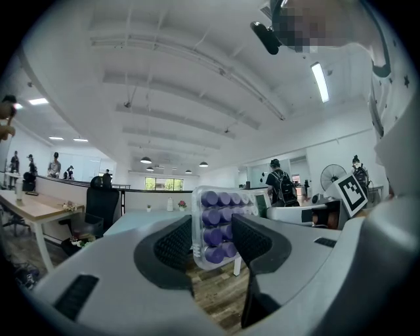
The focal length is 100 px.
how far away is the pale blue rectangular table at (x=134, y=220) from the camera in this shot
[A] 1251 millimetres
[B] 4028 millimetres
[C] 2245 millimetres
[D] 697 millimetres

D

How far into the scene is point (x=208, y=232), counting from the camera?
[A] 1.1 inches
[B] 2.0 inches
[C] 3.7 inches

C

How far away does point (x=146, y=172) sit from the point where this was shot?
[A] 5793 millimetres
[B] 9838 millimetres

A

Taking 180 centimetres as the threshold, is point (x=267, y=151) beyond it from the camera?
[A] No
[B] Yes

B

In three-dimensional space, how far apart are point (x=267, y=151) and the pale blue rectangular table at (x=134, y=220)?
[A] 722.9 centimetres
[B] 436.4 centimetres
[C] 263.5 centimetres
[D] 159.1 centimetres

B

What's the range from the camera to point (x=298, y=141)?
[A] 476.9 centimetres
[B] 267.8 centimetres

B

